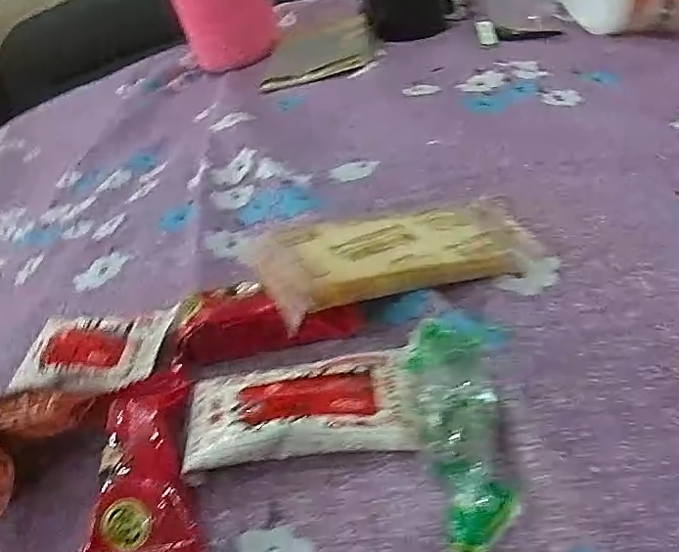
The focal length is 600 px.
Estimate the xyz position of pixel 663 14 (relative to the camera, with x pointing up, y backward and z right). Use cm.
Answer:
(19.8, -34.6, 21.9)

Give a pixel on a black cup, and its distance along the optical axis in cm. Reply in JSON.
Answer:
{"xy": [407, 5], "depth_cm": 43.1}

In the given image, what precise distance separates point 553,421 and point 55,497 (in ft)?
0.497

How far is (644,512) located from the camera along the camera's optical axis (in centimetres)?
12.0

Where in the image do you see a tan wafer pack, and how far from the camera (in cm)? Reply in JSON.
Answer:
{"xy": [391, 253], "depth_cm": 19.2}

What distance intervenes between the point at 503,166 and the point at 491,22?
0.740ft

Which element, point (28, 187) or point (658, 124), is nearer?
point (658, 124)

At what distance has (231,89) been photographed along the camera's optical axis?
0.436 meters

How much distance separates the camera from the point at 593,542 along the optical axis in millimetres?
118

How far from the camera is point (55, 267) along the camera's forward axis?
0.286 metres

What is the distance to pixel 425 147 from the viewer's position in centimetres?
28.0

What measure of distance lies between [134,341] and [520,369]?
0.130m

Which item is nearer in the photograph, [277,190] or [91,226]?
[277,190]

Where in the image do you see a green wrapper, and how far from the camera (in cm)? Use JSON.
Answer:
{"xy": [459, 435], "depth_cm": 13.9}

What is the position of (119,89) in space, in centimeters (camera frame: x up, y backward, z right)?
(19.7, -55.5, -20.7)

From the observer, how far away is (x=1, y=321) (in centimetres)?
26.4

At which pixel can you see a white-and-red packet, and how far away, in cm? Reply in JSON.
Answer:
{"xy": [299, 416], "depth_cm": 15.8}

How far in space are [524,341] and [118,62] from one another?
1477 millimetres

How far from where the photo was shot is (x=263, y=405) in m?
0.161

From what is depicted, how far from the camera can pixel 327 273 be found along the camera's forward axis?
0.595 ft

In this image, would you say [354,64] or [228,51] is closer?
[354,64]

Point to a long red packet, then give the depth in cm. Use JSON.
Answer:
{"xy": [143, 499], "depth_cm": 14.4}
